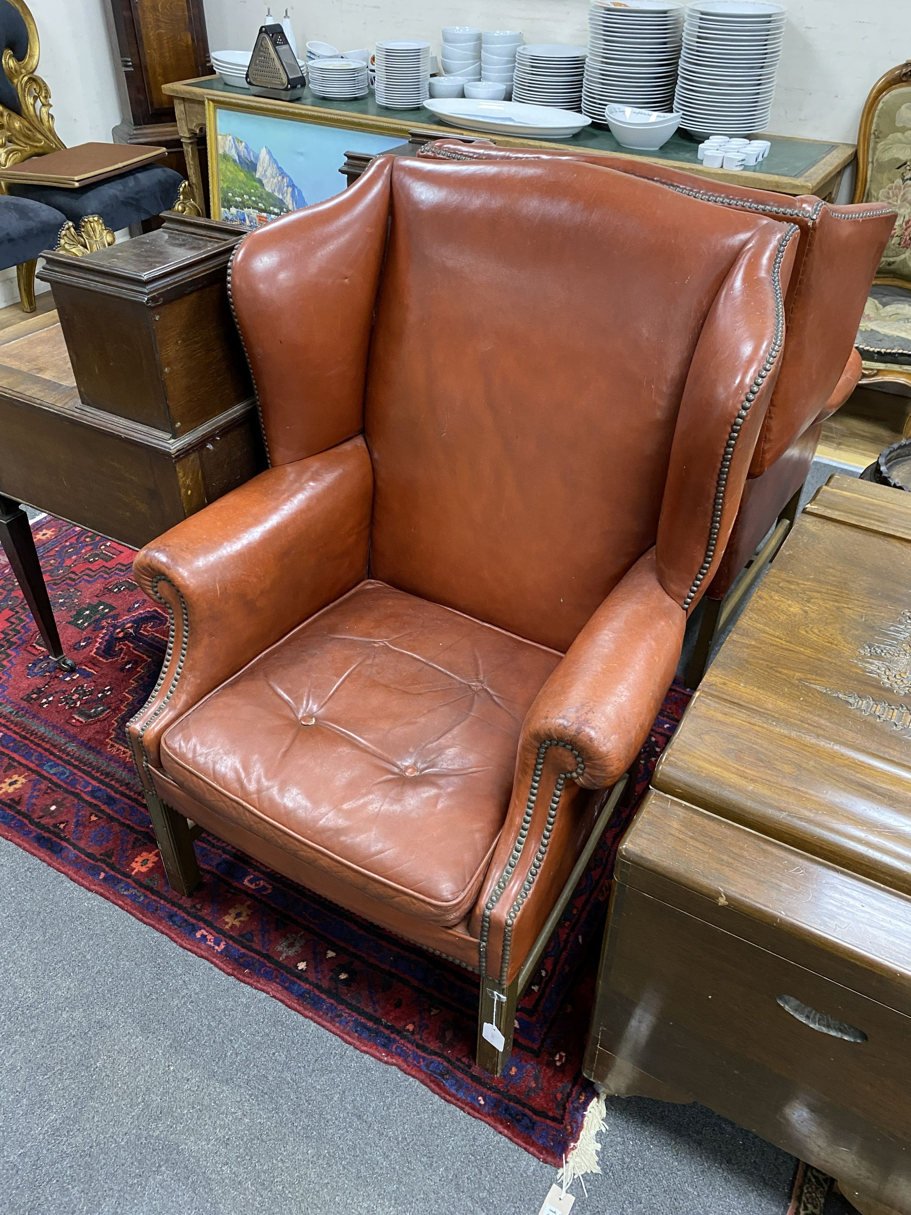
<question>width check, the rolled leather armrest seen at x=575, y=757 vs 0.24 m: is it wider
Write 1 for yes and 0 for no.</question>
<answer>0</answer>
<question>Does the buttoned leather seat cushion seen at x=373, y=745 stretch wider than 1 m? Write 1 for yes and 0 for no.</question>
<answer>0</answer>
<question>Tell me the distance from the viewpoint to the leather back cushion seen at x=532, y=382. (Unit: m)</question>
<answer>Around 1.67 m</answer>
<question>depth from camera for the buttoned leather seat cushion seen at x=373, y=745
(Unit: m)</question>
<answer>Around 1.61 m</answer>
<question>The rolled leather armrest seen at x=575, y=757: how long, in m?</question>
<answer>Around 0.53 m</answer>
